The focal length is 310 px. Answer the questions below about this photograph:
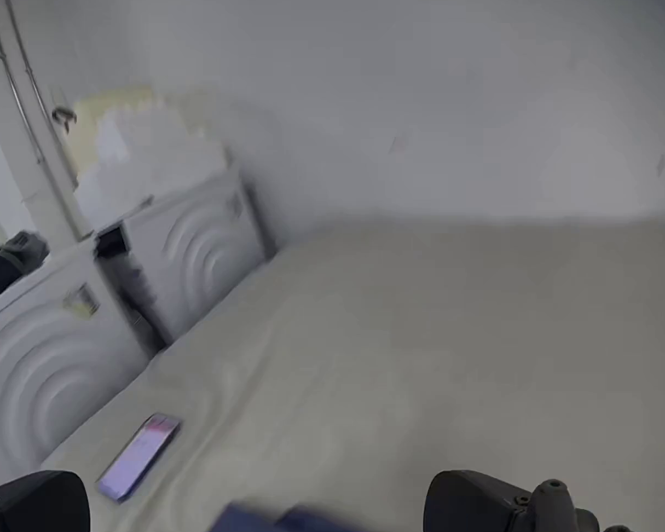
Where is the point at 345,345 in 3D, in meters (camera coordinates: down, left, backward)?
(0.144, -0.026, -0.557)

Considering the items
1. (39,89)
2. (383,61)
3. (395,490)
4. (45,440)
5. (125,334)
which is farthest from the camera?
(39,89)

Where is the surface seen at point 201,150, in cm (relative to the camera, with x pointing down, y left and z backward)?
(-48.0, 49.1, -111.9)

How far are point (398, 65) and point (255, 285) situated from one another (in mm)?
868

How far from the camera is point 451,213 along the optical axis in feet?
3.50

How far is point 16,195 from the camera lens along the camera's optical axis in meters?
0.99

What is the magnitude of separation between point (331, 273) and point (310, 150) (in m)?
0.55

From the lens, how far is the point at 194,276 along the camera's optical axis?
0.95 meters

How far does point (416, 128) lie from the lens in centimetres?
98.9

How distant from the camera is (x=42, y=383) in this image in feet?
1.44

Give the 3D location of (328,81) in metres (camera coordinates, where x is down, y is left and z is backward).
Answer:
(-0.662, -0.021, -1.009)

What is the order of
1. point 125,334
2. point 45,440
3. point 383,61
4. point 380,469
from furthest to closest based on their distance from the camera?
1. point 383,61
2. point 125,334
3. point 45,440
4. point 380,469

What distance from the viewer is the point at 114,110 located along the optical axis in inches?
31.37

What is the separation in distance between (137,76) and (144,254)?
114.2 cm

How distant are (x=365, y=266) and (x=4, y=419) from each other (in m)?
0.99

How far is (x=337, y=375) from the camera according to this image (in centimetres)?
48.6

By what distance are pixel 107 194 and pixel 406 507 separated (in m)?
0.99

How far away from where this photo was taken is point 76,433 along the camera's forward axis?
40.3 centimetres

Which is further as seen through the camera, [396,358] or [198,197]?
[198,197]

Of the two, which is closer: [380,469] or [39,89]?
[380,469]

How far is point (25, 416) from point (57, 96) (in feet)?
5.72

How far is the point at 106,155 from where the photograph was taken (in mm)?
809

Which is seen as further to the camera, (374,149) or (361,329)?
(374,149)
